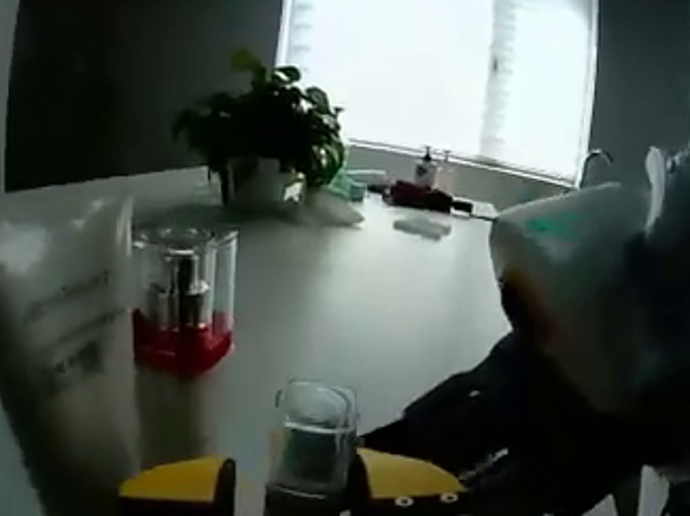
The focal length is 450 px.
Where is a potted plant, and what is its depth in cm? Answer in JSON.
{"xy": [268, 134], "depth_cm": 93.0}
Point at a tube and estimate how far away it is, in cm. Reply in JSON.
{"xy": [45, 281], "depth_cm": 9.6}
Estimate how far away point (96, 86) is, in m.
2.718
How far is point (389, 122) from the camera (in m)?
2.370
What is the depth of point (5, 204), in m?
0.825
